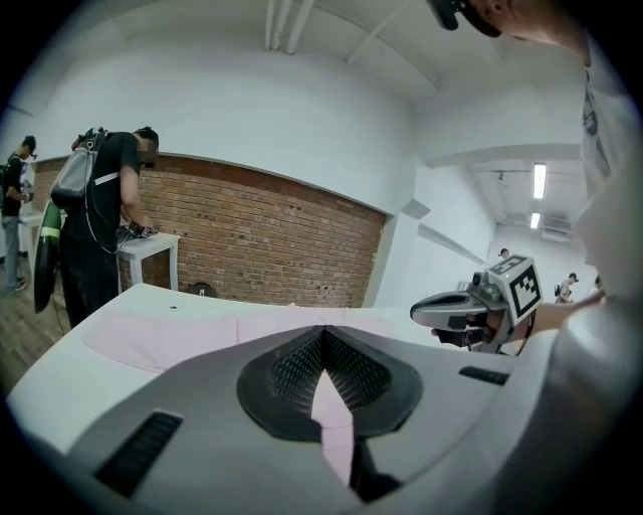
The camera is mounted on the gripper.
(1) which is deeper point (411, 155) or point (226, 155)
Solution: Point (411, 155).
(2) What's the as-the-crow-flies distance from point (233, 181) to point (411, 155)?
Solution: Roughly 1.91 m.
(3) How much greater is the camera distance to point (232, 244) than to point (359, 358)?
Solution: Roughly 1.15 m.
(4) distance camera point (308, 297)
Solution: Roughly 1.61 m.
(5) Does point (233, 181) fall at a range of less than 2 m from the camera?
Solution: Yes.
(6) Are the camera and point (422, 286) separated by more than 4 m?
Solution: No.
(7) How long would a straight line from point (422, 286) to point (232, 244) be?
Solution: Roughly 2.94 m.
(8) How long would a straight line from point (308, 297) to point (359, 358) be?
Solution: Roughly 1.61 m.
